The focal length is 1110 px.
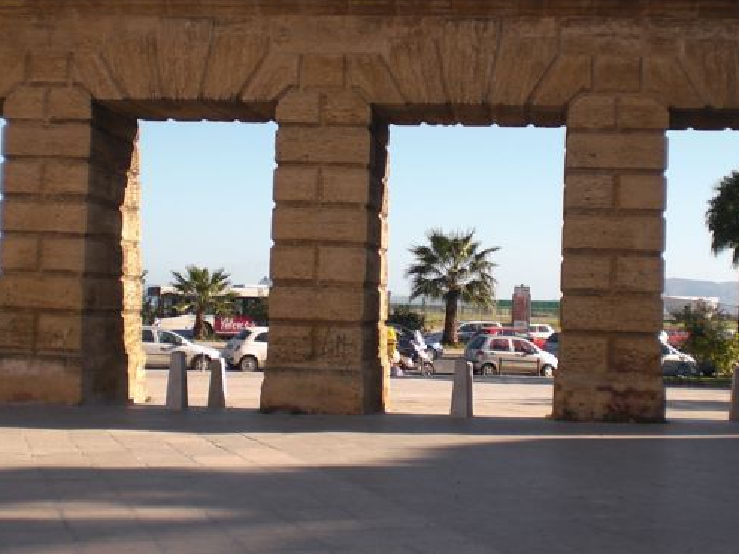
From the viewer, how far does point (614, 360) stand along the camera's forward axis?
1381 cm

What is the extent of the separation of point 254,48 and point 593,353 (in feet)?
18.8

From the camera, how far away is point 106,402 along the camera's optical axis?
50.1 ft

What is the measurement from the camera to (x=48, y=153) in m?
14.4

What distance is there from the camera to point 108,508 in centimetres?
760

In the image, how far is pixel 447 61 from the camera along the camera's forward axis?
1398 cm

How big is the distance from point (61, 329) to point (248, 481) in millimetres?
6415

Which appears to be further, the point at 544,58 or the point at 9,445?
the point at 544,58

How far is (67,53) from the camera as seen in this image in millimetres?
14395

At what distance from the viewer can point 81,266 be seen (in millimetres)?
14330

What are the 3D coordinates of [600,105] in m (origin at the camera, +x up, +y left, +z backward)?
(2.13, -2.87, -13.82)

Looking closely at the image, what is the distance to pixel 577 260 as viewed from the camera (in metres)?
13.9

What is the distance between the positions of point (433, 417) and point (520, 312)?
2673cm

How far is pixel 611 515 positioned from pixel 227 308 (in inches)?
1850

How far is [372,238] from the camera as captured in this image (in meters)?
14.4

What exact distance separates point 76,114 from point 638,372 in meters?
7.84

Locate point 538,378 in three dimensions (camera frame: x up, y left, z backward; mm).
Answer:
(-3251, -5411, -35959)

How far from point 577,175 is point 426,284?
39.6 metres

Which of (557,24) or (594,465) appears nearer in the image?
(594,465)

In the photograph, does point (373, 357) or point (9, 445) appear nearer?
point (9, 445)

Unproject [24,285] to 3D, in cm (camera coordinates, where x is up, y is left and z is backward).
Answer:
(-12, 449, -1444)
